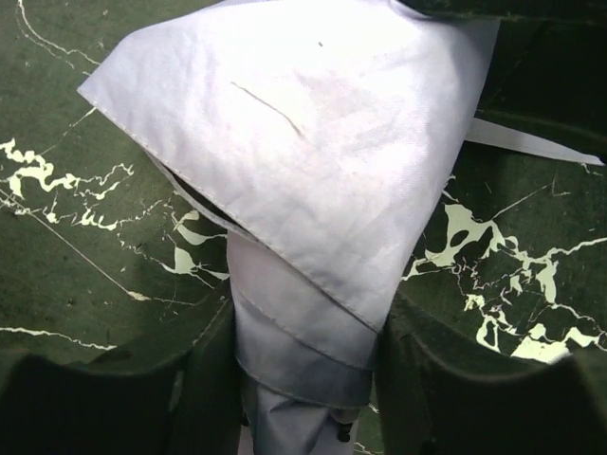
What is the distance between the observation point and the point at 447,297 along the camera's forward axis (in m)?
0.171

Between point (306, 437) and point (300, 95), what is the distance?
0.085 m

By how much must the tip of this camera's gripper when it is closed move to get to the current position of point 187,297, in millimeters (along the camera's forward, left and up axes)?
(1, 45, -6)

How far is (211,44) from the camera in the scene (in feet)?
0.298

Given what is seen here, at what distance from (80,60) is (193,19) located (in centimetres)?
7.0

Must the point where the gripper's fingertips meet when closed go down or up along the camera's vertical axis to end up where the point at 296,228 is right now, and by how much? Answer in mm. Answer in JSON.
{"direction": "up", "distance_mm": 19}

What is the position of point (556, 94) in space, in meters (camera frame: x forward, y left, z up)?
(0.114, -0.072, 0.038)

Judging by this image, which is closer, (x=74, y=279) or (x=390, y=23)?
(x=390, y=23)

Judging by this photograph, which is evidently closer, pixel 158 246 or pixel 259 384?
pixel 259 384

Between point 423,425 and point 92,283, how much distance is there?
120 millimetres

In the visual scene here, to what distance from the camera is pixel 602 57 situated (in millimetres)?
109

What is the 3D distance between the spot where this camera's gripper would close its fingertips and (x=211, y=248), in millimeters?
38

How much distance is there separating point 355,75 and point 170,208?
3.43 inches

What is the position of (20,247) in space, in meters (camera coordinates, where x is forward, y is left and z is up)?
(0.140, 0.095, -0.007)

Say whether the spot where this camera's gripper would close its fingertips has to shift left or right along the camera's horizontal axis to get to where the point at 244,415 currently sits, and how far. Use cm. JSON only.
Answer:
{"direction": "left", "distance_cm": 2.0}

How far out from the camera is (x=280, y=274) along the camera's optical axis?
9.8 cm

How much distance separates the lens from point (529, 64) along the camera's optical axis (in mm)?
119

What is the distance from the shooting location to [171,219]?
14.9 cm

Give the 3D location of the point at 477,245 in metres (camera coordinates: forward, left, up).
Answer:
(0.173, -0.075, -0.008)

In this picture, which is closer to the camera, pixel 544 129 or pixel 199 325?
pixel 199 325

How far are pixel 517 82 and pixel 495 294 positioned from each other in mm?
93

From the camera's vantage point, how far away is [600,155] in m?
0.115

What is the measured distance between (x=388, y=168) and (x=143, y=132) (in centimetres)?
5.6

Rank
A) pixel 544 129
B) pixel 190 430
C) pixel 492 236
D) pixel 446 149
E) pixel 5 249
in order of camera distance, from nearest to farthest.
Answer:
1. pixel 190 430
2. pixel 446 149
3. pixel 544 129
4. pixel 5 249
5. pixel 492 236

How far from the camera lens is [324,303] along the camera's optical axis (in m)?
0.097

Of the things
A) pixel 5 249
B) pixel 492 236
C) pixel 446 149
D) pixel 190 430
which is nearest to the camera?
pixel 190 430

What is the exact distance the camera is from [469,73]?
96 mm
